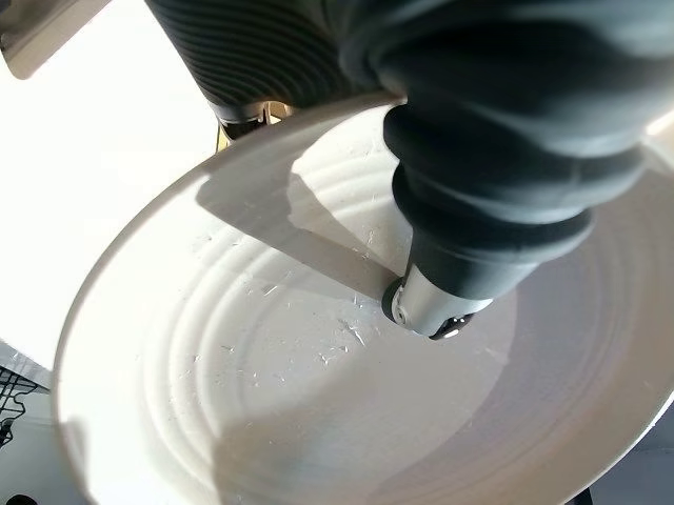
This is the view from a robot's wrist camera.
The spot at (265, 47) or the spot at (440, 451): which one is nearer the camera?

spot at (265, 47)

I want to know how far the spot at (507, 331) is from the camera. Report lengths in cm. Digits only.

14.1

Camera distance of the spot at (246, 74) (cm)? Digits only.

7.1

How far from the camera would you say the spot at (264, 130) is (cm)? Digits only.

6.5

